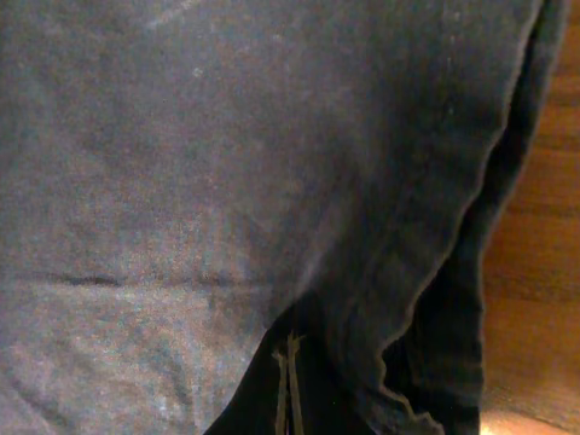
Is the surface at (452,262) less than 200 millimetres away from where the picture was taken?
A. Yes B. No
A
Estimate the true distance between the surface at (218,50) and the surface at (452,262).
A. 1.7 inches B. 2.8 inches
B
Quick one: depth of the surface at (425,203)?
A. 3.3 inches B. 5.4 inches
A
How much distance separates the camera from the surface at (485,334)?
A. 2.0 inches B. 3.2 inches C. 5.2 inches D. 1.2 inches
B
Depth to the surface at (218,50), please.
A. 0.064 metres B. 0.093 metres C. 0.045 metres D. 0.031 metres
B
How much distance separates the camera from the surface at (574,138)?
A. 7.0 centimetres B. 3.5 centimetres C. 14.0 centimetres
A
